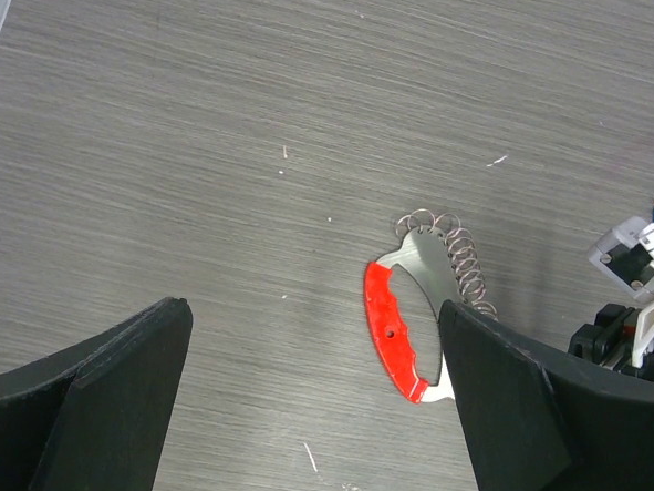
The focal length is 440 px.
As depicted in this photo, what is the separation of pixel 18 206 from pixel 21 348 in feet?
0.353

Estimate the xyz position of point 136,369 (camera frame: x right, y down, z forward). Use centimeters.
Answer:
(-4.7, 3.0, 10.5)

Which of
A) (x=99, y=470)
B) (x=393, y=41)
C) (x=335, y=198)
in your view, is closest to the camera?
(x=99, y=470)

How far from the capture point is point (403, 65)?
1.270 ft

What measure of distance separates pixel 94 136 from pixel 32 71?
73 mm

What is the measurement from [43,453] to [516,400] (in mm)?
90

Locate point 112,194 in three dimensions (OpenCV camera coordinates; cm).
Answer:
(-16.9, -4.0, 34.0)

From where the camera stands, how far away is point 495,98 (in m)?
0.394

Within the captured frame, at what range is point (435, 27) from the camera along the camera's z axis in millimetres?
396

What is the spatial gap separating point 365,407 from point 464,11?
36.2cm

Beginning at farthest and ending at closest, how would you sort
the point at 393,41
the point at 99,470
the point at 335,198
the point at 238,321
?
the point at 393,41, the point at 335,198, the point at 238,321, the point at 99,470

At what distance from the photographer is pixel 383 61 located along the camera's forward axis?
385mm

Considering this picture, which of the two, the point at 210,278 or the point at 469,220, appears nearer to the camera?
the point at 210,278

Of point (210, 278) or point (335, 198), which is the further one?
point (335, 198)

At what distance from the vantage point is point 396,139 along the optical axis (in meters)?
0.377

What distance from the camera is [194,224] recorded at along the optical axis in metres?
0.345

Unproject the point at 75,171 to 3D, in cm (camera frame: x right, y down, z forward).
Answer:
(-19.7, -5.8, 33.9)

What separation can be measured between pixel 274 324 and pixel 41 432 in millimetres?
274

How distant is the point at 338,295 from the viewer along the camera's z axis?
1.152 feet

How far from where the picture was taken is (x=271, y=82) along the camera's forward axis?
369 millimetres

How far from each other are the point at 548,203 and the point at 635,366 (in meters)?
0.183

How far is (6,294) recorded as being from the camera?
1.049 ft

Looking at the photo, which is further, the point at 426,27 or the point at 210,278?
the point at 426,27
